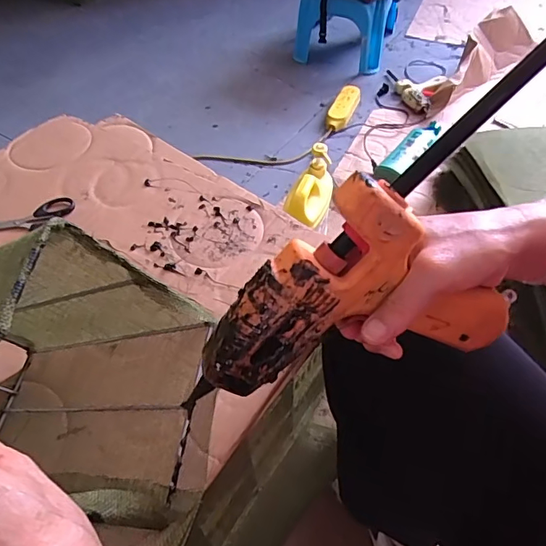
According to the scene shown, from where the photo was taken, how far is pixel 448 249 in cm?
26.8

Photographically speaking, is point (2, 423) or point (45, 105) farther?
point (45, 105)

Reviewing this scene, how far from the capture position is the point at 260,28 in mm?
1690

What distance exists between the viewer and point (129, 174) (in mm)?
665

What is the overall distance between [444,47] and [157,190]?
1336 mm

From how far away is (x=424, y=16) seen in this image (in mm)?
1649

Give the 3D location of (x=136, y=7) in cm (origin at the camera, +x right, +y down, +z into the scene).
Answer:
(-52.4, -102.2, 179.2)

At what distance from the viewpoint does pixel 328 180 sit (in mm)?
888

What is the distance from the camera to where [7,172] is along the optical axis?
672 mm

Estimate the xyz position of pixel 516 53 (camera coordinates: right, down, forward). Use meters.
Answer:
(0.754, -0.680, 1.442)

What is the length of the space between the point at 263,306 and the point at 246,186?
3.012 feet

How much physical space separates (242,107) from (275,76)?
7.83 inches

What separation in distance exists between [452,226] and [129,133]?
59.1cm

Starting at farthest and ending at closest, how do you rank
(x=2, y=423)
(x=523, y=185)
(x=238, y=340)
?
(x=523, y=185)
(x=2, y=423)
(x=238, y=340)

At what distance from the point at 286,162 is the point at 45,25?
116.4cm

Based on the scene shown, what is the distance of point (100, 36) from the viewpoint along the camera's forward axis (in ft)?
5.329

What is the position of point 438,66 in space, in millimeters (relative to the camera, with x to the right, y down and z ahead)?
(522, -653, 1473)

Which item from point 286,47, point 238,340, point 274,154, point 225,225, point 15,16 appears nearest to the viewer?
point 238,340

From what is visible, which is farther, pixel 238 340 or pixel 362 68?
pixel 362 68

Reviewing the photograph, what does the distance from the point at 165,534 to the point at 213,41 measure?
1668 millimetres

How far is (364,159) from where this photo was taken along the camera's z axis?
1.214m

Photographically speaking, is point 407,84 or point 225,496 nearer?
point 225,496

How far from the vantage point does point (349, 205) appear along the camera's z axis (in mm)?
246
